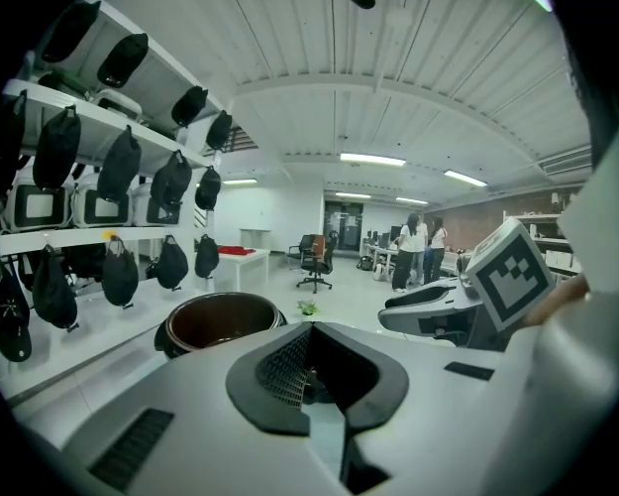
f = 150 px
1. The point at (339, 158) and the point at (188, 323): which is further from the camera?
The point at (339, 158) sits farther back.
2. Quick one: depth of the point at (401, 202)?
463 cm.
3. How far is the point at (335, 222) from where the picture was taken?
About 492 cm from the camera.
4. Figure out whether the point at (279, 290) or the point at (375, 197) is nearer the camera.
It's the point at (279, 290).
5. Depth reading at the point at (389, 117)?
It's roughly 168 cm from the lens.
